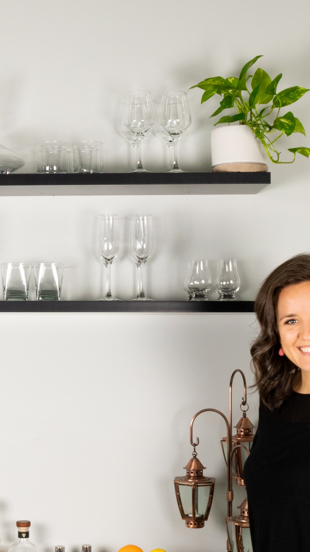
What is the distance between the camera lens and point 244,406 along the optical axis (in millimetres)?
2625

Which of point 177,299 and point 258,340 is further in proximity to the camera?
point 177,299

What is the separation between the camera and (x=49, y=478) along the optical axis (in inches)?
107

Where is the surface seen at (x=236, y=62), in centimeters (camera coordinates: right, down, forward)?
(24, -62, 286)

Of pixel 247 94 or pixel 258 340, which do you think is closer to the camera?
pixel 258 340

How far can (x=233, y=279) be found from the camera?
265cm

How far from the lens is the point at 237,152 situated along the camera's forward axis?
265 centimetres

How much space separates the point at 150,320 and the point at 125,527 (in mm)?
619

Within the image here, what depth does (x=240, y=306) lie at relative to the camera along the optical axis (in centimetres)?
258

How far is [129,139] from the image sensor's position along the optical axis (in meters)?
2.74

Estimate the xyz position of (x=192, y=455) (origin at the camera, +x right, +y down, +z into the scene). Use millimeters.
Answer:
(109, 518, 2675)

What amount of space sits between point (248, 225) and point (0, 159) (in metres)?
0.75

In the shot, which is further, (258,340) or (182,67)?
(182,67)

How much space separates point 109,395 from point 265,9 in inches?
48.2

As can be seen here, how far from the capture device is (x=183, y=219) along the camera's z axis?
280 centimetres

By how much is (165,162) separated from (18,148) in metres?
0.43

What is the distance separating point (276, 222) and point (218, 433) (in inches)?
25.5

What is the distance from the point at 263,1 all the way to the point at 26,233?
3.20 ft

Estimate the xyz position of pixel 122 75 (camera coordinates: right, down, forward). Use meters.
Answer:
(-0.10, -0.58, 2.82)

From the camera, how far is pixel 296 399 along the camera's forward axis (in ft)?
7.13

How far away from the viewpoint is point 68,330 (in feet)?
9.03
